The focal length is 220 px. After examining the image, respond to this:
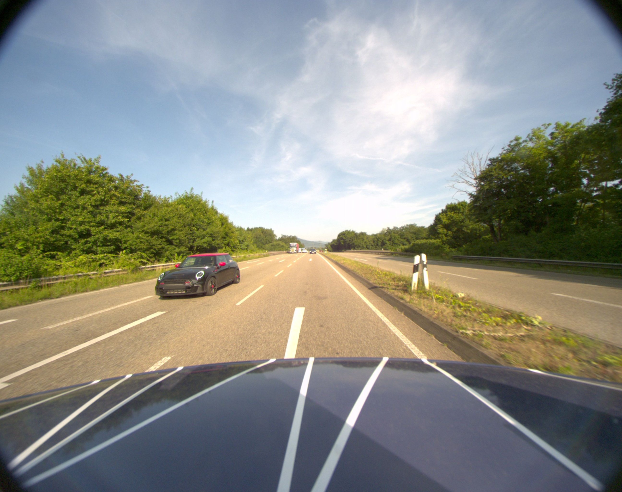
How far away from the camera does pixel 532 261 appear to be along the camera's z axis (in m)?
15.4

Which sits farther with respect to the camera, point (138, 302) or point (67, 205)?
point (67, 205)

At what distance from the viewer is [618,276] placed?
433 inches

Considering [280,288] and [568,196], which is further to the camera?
[568,196]

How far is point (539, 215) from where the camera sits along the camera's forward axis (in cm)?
2234

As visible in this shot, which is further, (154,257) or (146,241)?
(154,257)

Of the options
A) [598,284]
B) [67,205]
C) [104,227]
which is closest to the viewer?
[598,284]

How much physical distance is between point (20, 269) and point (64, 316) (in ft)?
11.8

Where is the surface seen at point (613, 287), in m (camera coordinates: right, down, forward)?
(12.25, 1.57, 8.90)

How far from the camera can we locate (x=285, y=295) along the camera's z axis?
7.78 meters

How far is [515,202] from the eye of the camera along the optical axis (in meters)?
20.8

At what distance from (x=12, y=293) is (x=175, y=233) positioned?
11650 millimetres

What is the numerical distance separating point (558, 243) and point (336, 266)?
17473 mm

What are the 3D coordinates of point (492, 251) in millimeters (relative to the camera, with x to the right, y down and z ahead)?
(18275, 344, 22153)

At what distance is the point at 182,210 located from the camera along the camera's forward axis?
22087 mm

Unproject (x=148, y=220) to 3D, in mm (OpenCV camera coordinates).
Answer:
(-11850, -1997, 15780)

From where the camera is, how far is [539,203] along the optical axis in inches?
791

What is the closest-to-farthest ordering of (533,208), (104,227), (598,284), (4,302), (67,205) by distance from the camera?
(4,302), (598,284), (67,205), (104,227), (533,208)

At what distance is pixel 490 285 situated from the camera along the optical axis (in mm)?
8881

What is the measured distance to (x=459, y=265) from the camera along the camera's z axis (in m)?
20.1

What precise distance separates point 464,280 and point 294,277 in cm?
829

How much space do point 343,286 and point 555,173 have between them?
2390cm

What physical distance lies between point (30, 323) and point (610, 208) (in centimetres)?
3585
